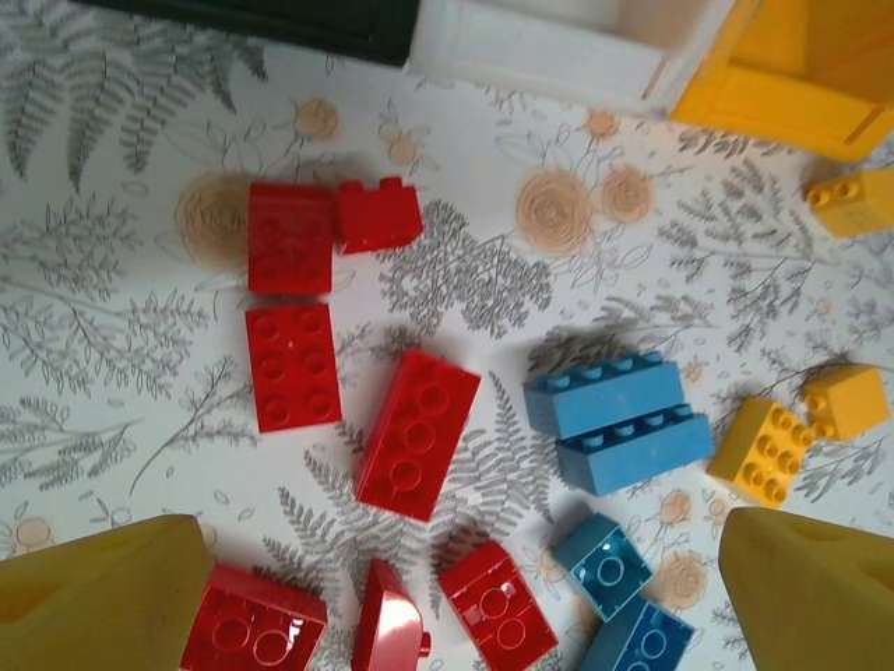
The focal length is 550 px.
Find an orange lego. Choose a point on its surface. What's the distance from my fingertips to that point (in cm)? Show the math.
Where the fingertips would meet: pixel (462, 535), depth ≈ 9.4 cm
Orange lego: pixel (764, 446), depth ≈ 26.8 cm
Ahead = object depth - fingertip depth = 26.8 - 9.4 = 17.4 cm
Right of the fingertips ≈ 15.4 cm
Down from the fingertips ≈ 2.0 cm
Straight-line distance = sqrt(ahead^2 + right^2 + down^2) = sqrt(17.4^2 + 15.4^2 + 2.0^2) = 23.3 cm
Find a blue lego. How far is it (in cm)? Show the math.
Pixel: (597, 555)
Edge pixels: (578, 586), (630, 544)
Span in the image = sqrt((630 - 578)^2 + (586 - 544)^2) = 67 px
Actual span ≈ 3.1 cm
Depth = focal length * actual span / span in the image = 550 * 3.1 / 67 = 25.4 cm
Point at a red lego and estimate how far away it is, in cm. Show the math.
Pixel: (414, 439)
Edge pixels: (388, 509), (441, 361)
Span in the image = sqrt((441 - 388)^2 + (509 - 361)^2) = 157 px
Actual span ≈ 6.3 cm
Depth = focal length * actual span / span in the image = 550 * 6.3 / 157 = 22.1 cm
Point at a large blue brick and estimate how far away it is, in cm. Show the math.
Pixel: (576, 401)
Edge pixels: (528, 413), (678, 377)
Span in the image = sqrt((678 - 528)^2 + (413 - 377)^2) = 154 px
Actual span ≈ 6.9 cm
Depth = focal length * actual span / span in the image = 550 * 6.9 / 154 = 24.6 cm
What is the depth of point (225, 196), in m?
0.223
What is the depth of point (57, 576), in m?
0.071
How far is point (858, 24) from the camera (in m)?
0.278
